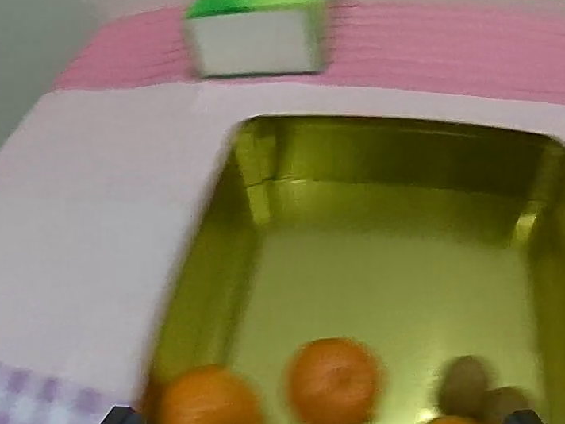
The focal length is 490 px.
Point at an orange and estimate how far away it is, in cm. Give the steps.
Position in the image: (334, 376)
Endpoints: (288, 385), (379, 385)
Size in the image = 379 − 288 = 91 px
True size ≈ 3.5 cm
Depth = focal length × true size / size in the image = 490 × 3.5 / 91 = 18.8 cm
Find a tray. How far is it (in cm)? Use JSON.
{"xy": [431, 244], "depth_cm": 24.7}
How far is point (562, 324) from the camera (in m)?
0.215
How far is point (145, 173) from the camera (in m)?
0.295
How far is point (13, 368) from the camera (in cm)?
22.1
